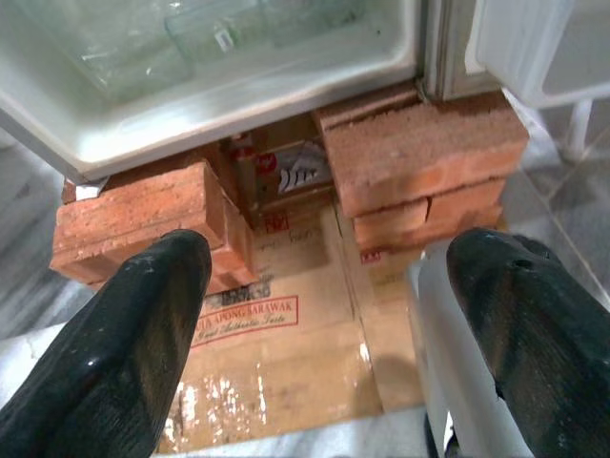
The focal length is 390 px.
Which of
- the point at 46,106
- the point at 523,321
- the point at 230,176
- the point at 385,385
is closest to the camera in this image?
the point at 523,321

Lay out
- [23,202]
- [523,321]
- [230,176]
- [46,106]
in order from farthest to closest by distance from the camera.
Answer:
[23,202], [230,176], [46,106], [523,321]

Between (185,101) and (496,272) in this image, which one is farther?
(185,101)

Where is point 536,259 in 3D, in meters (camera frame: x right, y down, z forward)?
(0.044, 0.006, 0.075)

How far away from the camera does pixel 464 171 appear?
43.2 cm

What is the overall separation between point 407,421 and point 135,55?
0.555 m

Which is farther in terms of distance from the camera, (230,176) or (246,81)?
(230,176)

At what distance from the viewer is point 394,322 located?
0.544 meters

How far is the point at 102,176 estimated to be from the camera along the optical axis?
48.2cm

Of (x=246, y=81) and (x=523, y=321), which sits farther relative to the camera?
(x=246, y=81)

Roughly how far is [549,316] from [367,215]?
0.410 metres

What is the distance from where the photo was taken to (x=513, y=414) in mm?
76

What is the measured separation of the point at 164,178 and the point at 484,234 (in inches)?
18.13

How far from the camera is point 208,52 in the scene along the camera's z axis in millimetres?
468

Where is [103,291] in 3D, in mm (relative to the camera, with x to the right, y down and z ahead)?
(-36, 11, 67)

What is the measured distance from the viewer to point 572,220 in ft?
1.852

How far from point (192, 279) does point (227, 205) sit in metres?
0.467

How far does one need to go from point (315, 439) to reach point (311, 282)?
8.35 inches

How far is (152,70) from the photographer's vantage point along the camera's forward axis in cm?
47.2

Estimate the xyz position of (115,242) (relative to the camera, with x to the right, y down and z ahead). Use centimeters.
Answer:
(-23.0, 1.6, 46.3)

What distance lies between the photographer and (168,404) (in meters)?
0.076

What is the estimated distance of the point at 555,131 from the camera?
25.11 inches

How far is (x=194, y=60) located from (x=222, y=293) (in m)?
0.342
